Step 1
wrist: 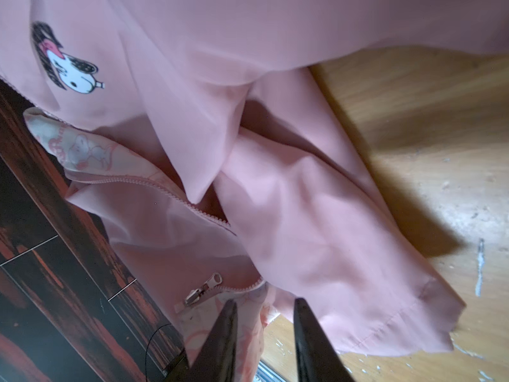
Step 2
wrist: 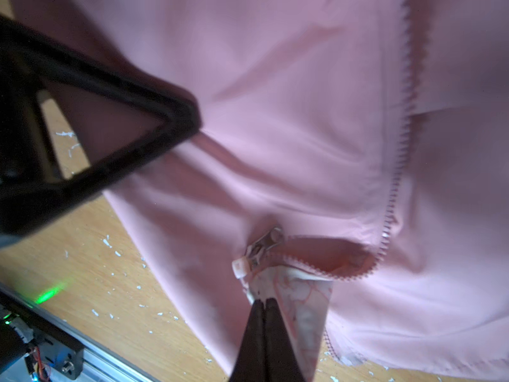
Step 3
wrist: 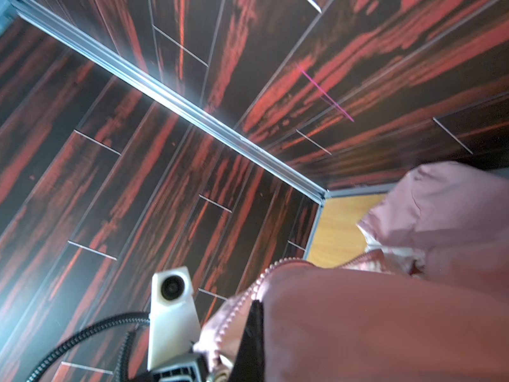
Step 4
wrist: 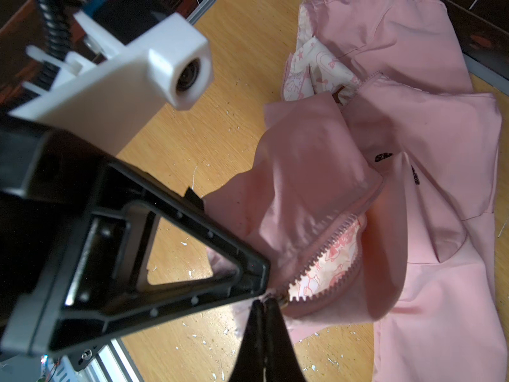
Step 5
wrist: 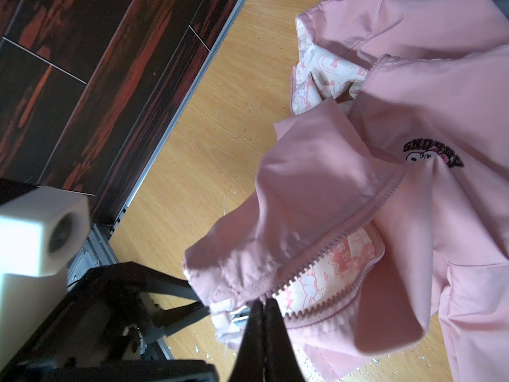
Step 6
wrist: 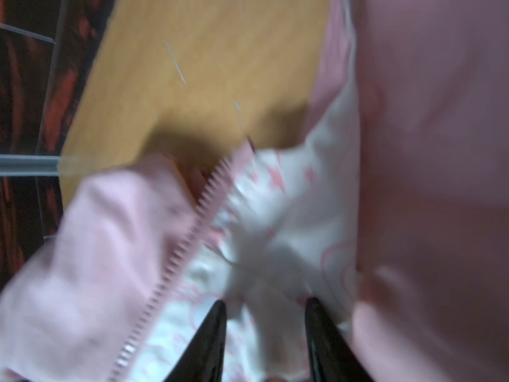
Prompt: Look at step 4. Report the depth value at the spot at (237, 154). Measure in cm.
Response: 38.8 cm

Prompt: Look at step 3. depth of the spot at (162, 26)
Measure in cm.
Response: 38.7 cm

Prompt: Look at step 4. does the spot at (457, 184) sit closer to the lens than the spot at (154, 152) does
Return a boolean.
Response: True

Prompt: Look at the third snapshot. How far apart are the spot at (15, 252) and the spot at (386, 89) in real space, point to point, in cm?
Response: 79.1 cm

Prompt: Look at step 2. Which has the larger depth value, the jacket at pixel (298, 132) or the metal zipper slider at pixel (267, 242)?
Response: The metal zipper slider

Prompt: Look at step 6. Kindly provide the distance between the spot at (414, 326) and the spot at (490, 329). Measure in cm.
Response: 2.3 cm

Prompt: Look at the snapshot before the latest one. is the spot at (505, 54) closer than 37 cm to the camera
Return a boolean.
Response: True

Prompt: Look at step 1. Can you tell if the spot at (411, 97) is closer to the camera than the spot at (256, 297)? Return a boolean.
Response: True

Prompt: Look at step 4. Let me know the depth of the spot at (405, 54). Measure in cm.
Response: 31.6 cm

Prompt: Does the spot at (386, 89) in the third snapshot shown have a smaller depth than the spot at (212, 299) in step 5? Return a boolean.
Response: False

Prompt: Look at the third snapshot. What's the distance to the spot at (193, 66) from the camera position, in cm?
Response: 45.5 cm

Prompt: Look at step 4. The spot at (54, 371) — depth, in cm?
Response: 37.8 cm

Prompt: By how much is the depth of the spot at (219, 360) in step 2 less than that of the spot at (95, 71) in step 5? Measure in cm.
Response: 37.1 cm

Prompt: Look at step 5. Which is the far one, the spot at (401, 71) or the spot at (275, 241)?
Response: The spot at (401, 71)

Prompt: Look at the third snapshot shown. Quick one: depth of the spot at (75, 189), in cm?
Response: 54.3 cm

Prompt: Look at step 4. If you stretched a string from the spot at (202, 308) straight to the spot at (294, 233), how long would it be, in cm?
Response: 5.3 cm

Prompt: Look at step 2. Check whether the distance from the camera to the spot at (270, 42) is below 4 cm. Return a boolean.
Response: False

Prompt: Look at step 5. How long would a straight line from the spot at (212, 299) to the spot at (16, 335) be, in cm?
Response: 9.5 cm

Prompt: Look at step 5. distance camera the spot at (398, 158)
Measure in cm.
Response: 24.3 cm

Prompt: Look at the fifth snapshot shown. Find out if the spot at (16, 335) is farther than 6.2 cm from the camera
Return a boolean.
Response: True

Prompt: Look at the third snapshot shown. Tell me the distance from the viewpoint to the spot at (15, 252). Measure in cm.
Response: 49.6 cm

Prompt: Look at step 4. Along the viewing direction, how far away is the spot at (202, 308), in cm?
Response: 9.1 cm

